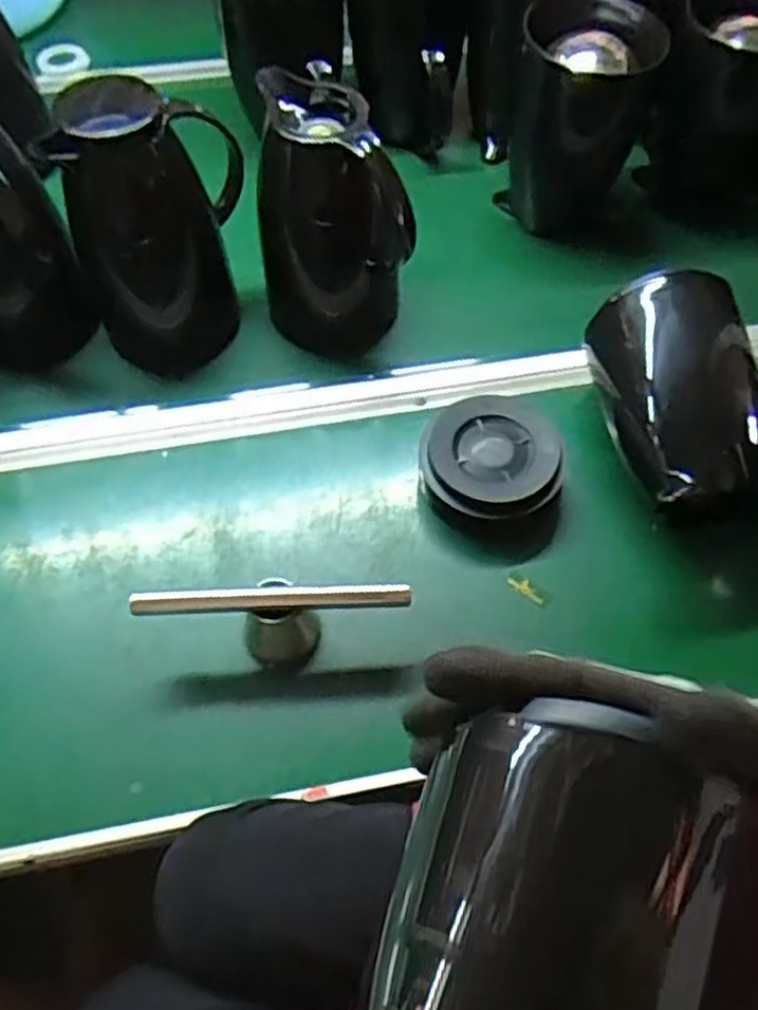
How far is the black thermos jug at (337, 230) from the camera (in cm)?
69.5
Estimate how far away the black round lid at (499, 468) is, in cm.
67.3
